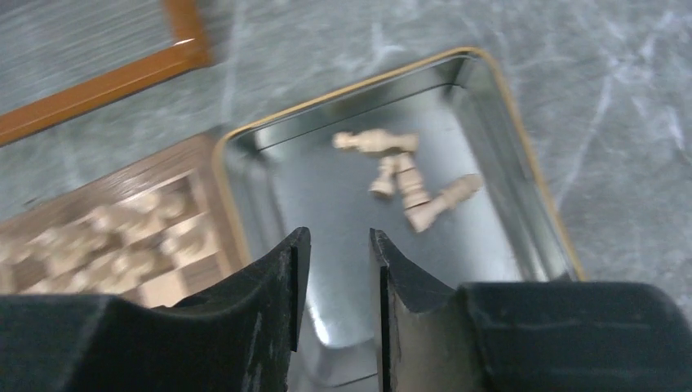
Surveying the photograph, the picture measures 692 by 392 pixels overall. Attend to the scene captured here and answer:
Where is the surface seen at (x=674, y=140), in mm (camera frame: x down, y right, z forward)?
(-38, 231, 252)

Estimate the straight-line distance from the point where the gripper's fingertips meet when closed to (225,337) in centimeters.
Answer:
9.0

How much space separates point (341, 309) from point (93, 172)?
232 millimetres

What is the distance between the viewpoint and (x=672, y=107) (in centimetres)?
25.5

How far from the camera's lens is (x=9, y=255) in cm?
26.0

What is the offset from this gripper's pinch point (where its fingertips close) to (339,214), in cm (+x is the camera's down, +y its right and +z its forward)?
(-0.4, -0.4, 11.3)

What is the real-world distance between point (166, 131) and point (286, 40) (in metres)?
0.124

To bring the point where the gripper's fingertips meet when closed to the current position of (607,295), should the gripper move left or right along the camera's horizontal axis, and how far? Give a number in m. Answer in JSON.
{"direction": "right", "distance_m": 0.031}

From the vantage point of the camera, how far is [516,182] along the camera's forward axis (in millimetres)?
249

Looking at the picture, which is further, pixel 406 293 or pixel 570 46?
pixel 570 46

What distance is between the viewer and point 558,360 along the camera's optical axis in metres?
0.030

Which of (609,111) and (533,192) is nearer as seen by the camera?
(533,192)

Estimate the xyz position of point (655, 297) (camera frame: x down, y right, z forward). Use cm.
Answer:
(1.0, 2.9, 3.4)

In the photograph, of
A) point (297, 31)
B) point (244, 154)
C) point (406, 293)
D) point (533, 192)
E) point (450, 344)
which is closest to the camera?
point (450, 344)

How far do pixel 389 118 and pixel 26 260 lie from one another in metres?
0.289

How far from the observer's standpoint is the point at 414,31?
0.914 ft

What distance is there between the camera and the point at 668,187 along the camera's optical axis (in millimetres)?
248

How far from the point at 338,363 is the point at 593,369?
0.244 meters

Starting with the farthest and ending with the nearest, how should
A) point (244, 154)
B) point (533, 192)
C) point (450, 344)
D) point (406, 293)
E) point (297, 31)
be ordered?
point (297, 31)
point (244, 154)
point (533, 192)
point (406, 293)
point (450, 344)

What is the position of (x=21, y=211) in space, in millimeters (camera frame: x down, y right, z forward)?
(15, -275, 291)

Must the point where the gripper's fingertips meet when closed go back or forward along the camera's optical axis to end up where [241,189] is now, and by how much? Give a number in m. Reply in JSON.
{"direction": "forward", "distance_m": 0.096}

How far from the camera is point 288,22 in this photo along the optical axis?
0.289 m

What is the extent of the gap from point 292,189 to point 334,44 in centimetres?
12.2

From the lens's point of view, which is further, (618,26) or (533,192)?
(618,26)

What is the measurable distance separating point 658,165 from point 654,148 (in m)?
0.013

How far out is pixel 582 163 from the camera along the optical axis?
25.5cm

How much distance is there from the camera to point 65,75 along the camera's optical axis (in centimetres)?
29.9
